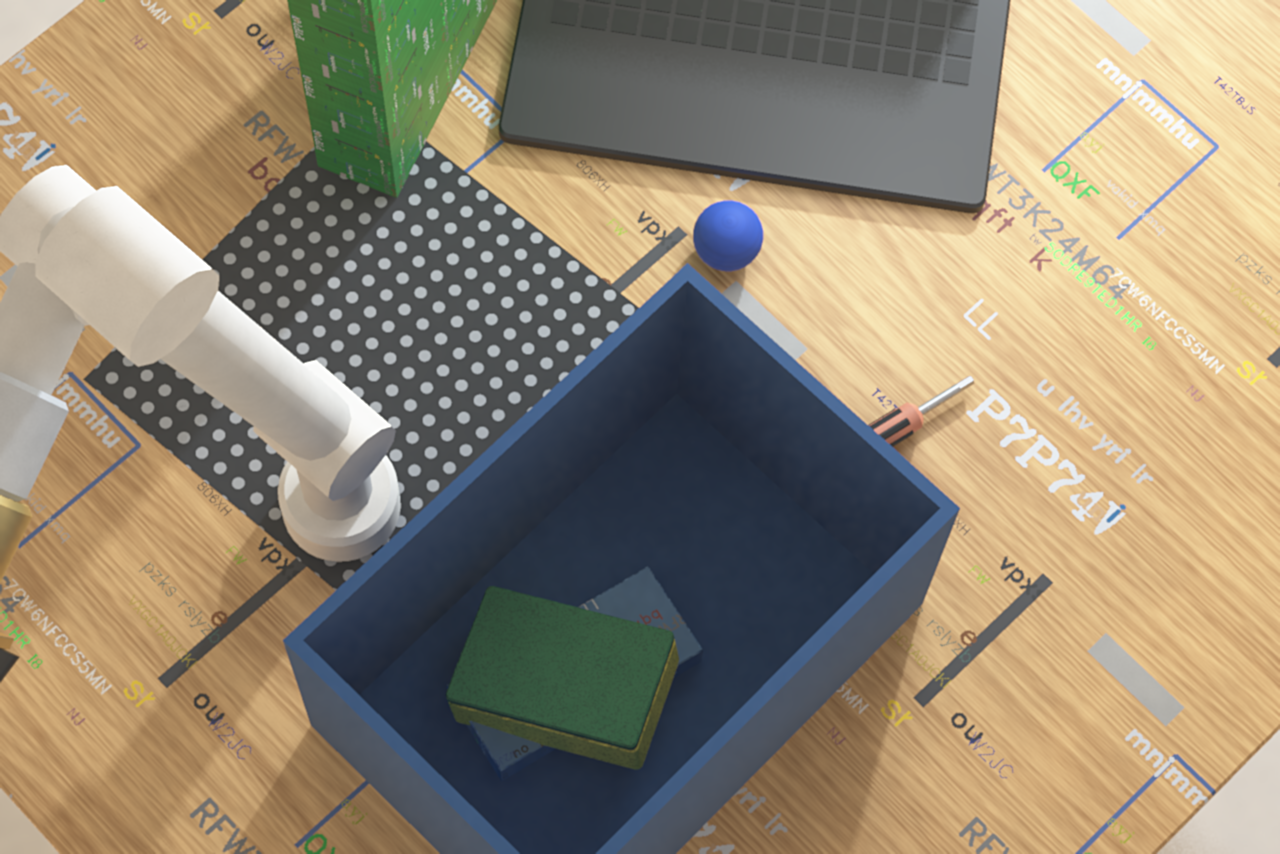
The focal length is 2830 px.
depth of the ball at (x=728, y=235) (meters) = 1.69
the sponge at (x=564, y=676) z-depth (meters) = 1.57
pixel (x=1209, y=622) camera depth (meters) = 1.65
pixel (x=252, y=181) observed depth (meters) = 1.74
pixel (x=298, y=341) z-depth (meters) = 1.70
pixel (x=1247, y=818) depth value (meters) = 2.57
